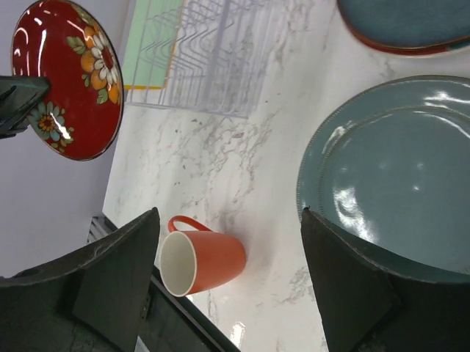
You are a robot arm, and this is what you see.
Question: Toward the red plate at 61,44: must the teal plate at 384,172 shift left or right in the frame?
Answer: Left

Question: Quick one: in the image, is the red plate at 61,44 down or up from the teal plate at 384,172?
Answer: Up

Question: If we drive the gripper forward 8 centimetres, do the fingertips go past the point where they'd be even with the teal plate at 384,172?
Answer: No

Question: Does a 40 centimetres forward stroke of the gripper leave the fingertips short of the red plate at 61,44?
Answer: No

